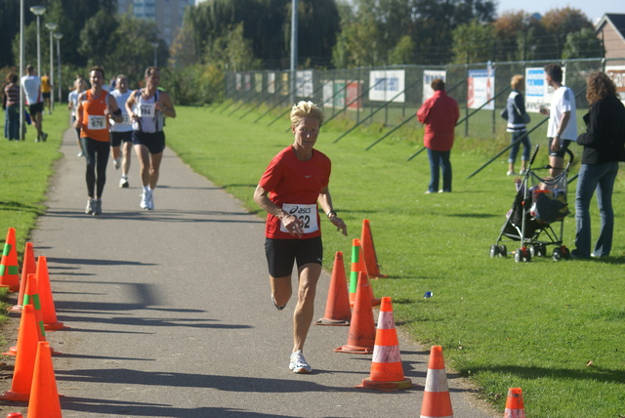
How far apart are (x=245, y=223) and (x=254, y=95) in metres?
38.2

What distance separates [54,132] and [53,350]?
2881 cm

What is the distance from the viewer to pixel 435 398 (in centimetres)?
511

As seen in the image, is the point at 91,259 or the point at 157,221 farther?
the point at 157,221

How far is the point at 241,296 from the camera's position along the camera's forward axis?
28.9 feet

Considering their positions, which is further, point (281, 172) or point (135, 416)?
point (281, 172)

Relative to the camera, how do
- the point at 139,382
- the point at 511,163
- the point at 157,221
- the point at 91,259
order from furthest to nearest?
1. the point at 511,163
2. the point at 157,221
3. the point at 91,259
4. the point at 139,382

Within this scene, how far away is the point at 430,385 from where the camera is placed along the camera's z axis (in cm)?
513

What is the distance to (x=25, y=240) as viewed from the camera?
38.2 feet

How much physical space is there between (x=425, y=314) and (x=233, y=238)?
4.62m

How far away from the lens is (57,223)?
43.6 ft

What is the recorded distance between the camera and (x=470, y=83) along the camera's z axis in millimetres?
25312

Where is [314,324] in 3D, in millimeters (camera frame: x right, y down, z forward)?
(19, 910, 7828)

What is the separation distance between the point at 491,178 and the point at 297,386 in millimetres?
13700

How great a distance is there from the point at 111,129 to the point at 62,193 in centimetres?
150

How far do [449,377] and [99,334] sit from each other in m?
2.71

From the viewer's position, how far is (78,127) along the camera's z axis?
13844 mm

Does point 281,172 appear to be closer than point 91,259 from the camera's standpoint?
Yes

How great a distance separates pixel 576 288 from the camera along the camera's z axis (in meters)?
9.09

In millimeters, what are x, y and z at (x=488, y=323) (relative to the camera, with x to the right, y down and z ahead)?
(1354, 881, 7648)

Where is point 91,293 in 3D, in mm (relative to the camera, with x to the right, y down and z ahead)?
(-1982, 757, 8922)

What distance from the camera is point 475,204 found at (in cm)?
1543

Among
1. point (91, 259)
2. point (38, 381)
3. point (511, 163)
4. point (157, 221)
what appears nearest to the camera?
point (38, 381)
